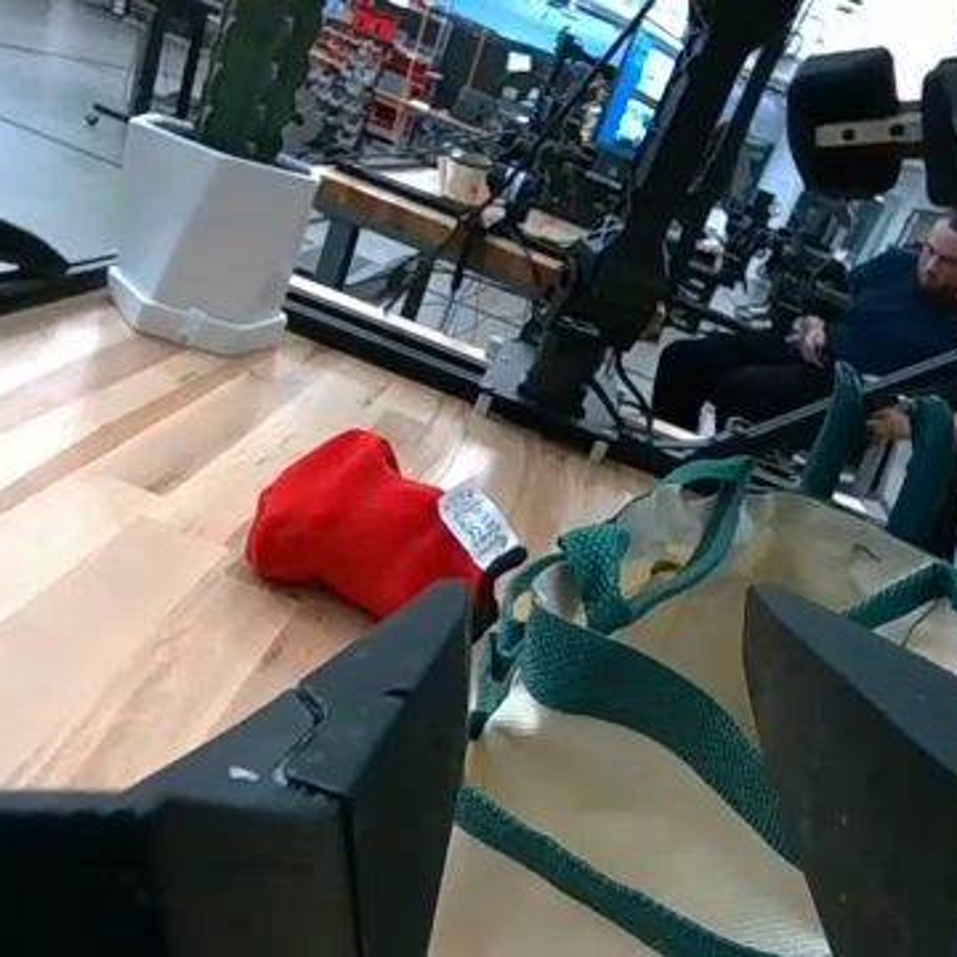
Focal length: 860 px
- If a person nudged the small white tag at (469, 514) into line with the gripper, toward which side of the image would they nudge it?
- Right
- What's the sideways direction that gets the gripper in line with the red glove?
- Left
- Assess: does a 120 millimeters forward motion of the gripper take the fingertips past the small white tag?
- Nope
